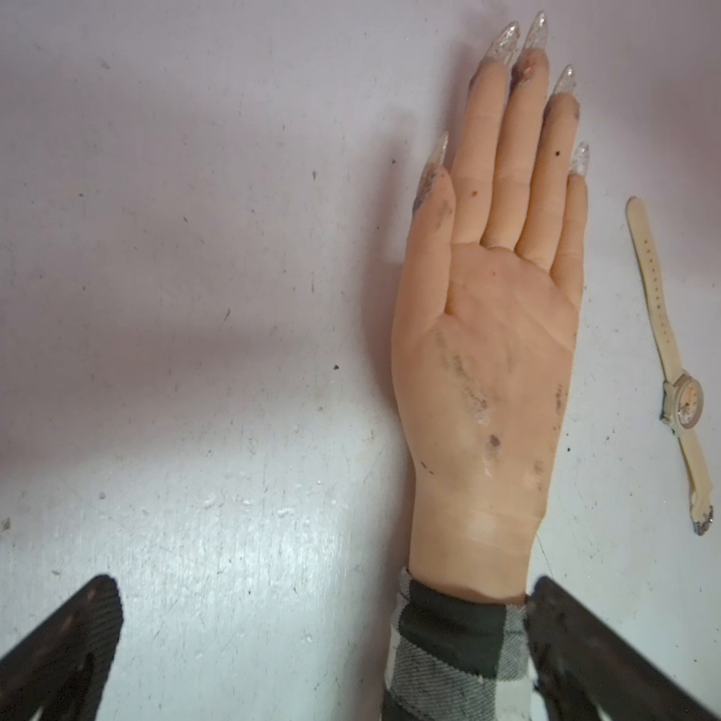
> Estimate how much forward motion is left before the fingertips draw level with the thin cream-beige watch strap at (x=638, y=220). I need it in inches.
approx. 7.1 inches
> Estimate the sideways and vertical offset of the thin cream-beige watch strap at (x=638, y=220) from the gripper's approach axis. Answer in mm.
right: 182 millimetres and up: 51 millimetres
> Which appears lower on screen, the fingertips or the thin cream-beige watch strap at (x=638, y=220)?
the fingertips
